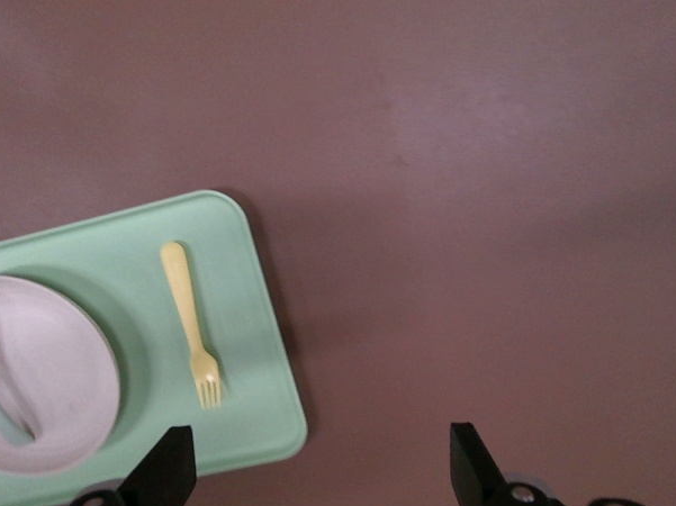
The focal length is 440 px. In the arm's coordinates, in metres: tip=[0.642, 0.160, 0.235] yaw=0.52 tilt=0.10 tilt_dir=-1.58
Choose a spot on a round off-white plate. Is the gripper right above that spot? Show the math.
Round off-white plate: pixel (52, 364)
Where the gripper would land: (350, 285)
Offset right in the picture ≈ -0.285 m
Offset up in the picture ≈ -0.075 m
Picture right, in the arm's axes = (cos(yaw), sin(yaw)) = (cos(0.52), sin(0.52)) = (0.868, 0.497)
Picture up, in the arm's axes = (-sin(yaw), cos(yaw)) = (-0.497, 0.868)
Move = offset right · picture right + offset up · picture up = -0.285 · (0.868, 0.497) + (-0.075) · (-0.497, 0.868) = (-0.210, -0.207) m
New position = tip + move = (0.642, 0.160) + (-0.210, -0.207) = (0.432, -0.047) m
Distance to move = √((-0.210)² + (-0.207)²) = 0.295 m
Lined up (within 0.02 m)? 0.295 ≥ 0.02, so no
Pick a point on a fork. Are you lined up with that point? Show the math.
Fork: pixel (205, 368)
Where the gripper would land: (350, 285)
Offset right in the picture ≈ -0.137 m
Offset up in the picture ≈ -0.078 m
Picture right, in the arm's axes = (cos(yaw), sin(yaw)) = (cos(0.52), sin(0.52)) = (0.868, 0.497)
Picture up, in the arm's axes = (-sin(yaw), cos(yaw)) = (-0.497, 0.868)
Move = offset right · picture right + offset up · picture up = -0.137 · (0.868, 0.497) + (-0.078) · (-0.497, 0.868) = (-0.080, -0.136) m
New position = tip + move = (0.642, 0.160) + (-0.080, -0.136) = (0.562, 0.024) m
Distance to move = √((-0.080)² + (-0.136)²) = 0.158 m
Lined up (within 0.02 m)? 0.158 ≥ 0.02, so no
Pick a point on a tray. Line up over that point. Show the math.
Tray: pixel (99, 261)
Where the gripper would land: (350, 285)
Offset right in the picture ≈ -0.227 m
Offset up in the picture ≈ 0.025 m
Picture right, in the arm's axes = (cos(yaw), sin(yaw)) = (cos(0.52), sin(0.52)) = (0.868, 0.497)
Picture up, in the arm's axes = (-sin(yaw), cos(yaw)) = (-0.497, 0.868)
Move = offset right · picture right + offset up · picture up = -0.227 · (0.868, 0.497) + 0.025 · (-0.497, 0.868) = (-0.209, -0.091) m
New position = tip + move = (0.642, 0.160) + (-0.209, -0.091) = (0.433, 0.069) m
Distance to move = √((-0.209)² + (-0.091)²) = 0.228 m
Lined up before moving (within 0.02 m)? 0.228 ≥ 0.02, so no
